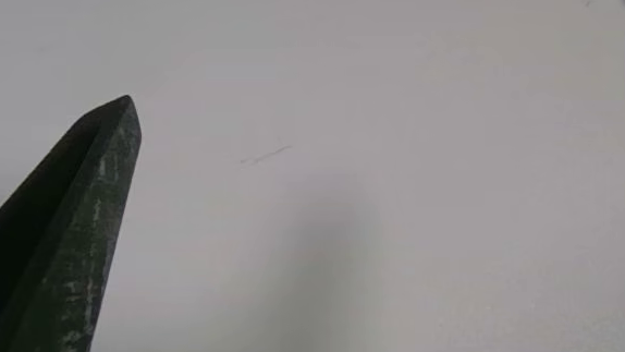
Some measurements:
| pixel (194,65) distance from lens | 244 millimeters |
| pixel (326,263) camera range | 218 millimeters |
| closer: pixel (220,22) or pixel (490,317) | pixel (490,317) |
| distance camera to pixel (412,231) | 221 millimeters |
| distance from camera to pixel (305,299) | 215 millimeters |
